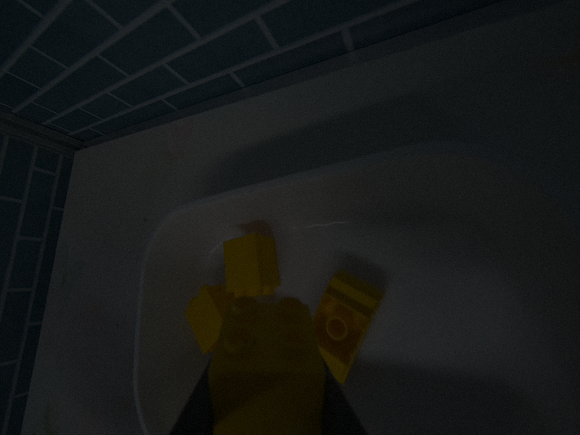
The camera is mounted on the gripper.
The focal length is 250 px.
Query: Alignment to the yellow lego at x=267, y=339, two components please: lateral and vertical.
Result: I'd say 2 mm to the right and 24 mm up.
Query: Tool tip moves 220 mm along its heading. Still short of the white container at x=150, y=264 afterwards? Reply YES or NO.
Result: NO.
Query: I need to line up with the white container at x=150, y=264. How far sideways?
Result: Probably 87 mm to the left.
